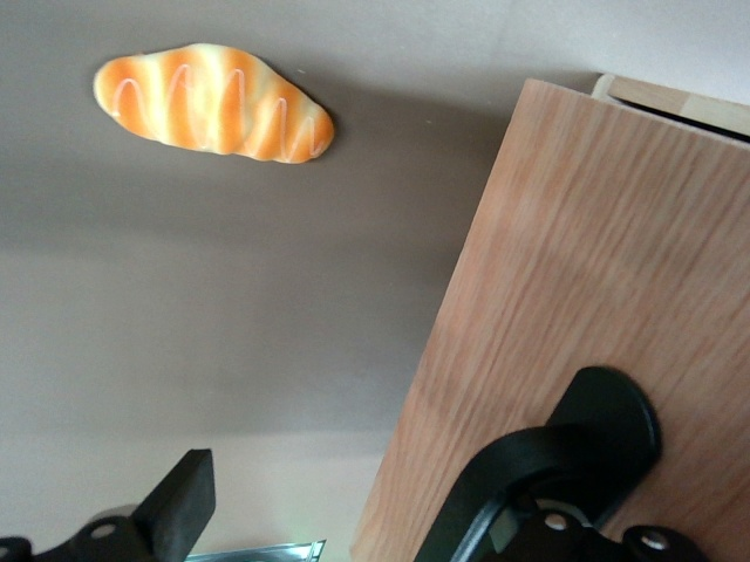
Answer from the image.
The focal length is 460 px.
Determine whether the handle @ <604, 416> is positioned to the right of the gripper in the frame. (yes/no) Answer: yes
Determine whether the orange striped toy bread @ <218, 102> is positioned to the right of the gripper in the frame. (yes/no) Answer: no
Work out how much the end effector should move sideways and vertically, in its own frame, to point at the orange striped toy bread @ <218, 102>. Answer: 3.1 in left, 5.5 in up.
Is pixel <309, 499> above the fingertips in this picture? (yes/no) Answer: No.
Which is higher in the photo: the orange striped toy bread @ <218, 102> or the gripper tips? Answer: The orange striped toy bread @ <218, 102>.
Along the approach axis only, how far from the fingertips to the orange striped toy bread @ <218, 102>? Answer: 4.6 in forward.
